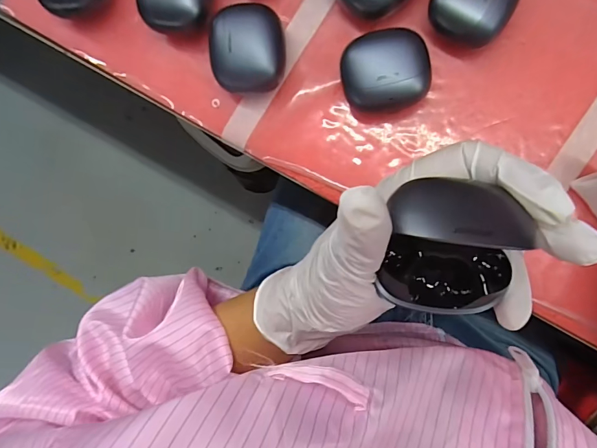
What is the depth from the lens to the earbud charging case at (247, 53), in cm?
26.1
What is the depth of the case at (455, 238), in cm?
15.7
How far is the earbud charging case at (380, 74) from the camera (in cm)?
25.2
